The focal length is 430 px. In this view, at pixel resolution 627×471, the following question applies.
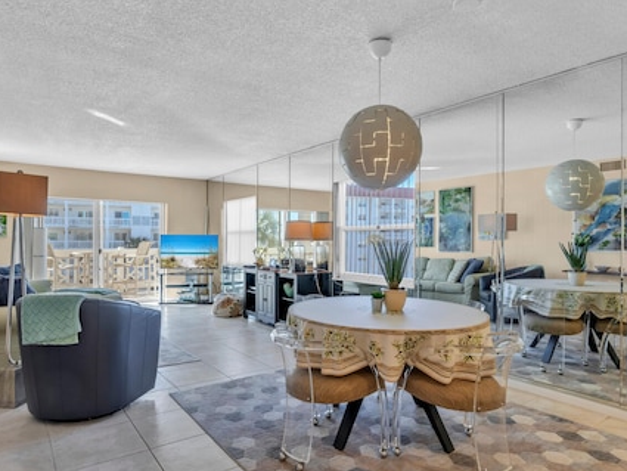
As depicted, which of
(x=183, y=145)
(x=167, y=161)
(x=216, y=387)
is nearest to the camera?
(x=216, y=387)

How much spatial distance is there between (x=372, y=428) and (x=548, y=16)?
271 cm

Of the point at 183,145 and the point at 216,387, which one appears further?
the point at 183,145

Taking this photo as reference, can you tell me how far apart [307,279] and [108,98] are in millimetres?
3321

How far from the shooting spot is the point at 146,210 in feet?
27.8

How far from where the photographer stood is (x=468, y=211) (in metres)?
7.16

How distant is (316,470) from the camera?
2.32 m

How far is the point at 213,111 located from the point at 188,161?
9.35ft

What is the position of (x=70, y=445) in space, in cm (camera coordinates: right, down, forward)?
(-144, 124, 259)

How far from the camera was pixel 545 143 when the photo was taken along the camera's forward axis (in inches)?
201

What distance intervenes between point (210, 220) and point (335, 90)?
6.02 m

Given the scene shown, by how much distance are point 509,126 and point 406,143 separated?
264 centimetres

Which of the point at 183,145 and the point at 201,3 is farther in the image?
the point at 183,145

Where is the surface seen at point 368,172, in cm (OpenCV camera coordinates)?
(32, -37, 256)

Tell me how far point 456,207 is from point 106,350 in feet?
19.5

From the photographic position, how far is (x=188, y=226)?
8910mm

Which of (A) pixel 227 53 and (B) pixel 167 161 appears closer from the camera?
(A) pixel 227 53

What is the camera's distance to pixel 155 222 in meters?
8.58

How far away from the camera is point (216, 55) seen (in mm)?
3006

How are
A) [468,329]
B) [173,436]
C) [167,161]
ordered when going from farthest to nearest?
[167,161]
[173,436]
[468,329]

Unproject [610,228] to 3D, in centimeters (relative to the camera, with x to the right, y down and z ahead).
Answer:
(316, -8, 456)

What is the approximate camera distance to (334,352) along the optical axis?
96.0 inches

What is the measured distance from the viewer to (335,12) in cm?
241
